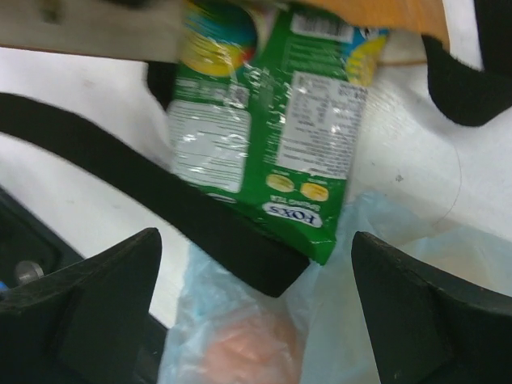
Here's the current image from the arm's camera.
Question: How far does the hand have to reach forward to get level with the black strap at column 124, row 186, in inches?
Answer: 3.7 inches more.

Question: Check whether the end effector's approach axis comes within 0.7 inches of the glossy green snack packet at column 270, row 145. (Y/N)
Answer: N

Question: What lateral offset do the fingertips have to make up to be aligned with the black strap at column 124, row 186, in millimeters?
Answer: Roughly 101 millimeters to the left.

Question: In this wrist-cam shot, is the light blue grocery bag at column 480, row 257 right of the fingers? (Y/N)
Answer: Y

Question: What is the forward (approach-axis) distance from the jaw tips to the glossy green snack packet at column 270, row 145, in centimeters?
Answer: That'd be 9.1 centimeters.

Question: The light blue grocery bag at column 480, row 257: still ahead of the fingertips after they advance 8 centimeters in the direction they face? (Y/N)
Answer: N

